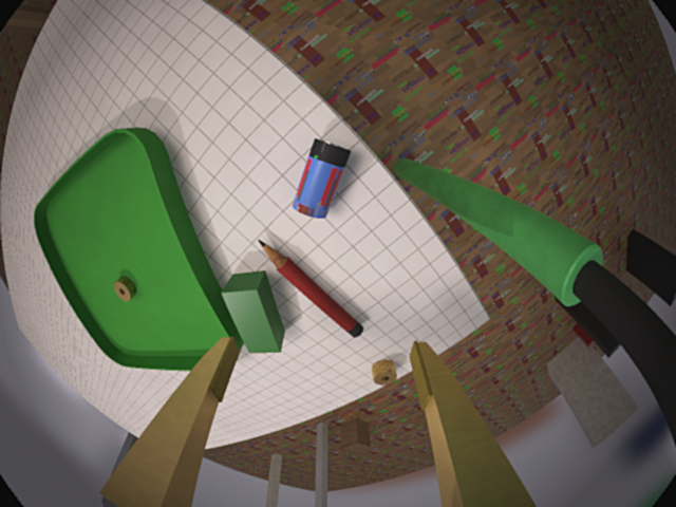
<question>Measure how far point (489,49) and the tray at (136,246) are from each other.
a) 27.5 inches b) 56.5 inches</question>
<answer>b) 56.5 inches</answer>
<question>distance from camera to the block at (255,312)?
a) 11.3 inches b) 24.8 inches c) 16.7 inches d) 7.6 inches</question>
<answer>d) 7.6 inches</answer>
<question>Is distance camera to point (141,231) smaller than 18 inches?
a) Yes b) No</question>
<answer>a) Yes</answer>
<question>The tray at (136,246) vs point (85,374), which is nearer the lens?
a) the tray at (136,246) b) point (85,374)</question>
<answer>a) the tray at (136,246)</answer>
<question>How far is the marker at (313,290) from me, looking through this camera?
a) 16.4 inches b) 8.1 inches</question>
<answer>b) 8.1 inches</answer>
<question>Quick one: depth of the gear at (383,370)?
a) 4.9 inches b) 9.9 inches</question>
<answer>b) 9.9 inches</answer>
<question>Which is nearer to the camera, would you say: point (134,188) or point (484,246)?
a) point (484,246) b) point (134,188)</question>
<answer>b) point (134,188)</answer>
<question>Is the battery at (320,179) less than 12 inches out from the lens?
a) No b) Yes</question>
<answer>b) Yes</answer>
